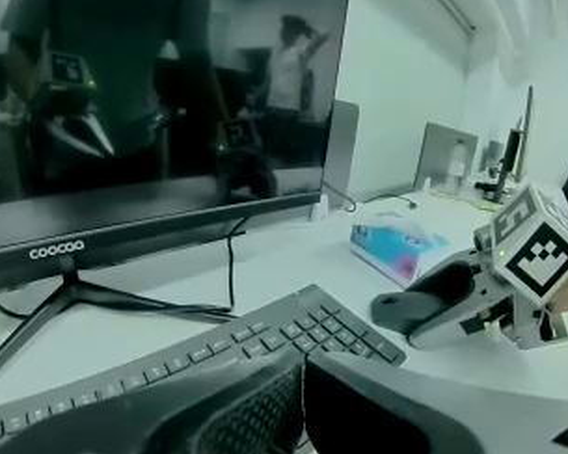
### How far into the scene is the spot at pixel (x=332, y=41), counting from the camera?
Roughly 291 mm.

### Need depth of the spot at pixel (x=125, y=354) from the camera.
Roughly 230 mm.

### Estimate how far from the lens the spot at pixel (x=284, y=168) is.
Roughly 320 mm.

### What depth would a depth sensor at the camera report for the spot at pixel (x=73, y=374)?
Roughly 197 mm.

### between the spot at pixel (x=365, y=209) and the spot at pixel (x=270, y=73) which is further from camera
The spot at pixel (x=365, y=209).

